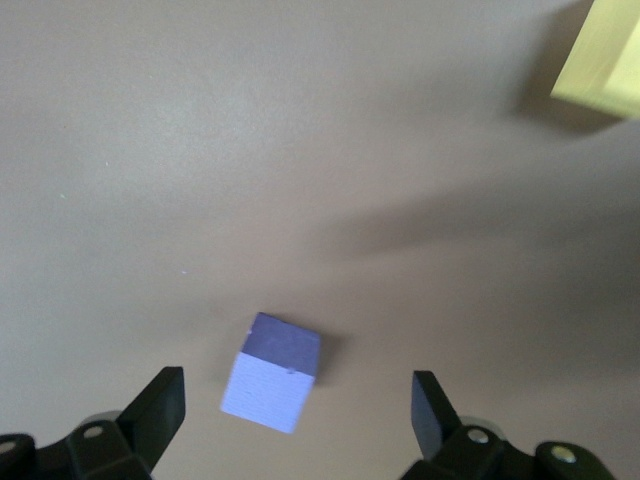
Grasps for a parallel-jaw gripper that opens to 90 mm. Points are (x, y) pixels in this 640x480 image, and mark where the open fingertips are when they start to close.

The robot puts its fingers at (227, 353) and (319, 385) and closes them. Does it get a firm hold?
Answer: Yes

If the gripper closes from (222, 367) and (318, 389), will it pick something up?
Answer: Yes

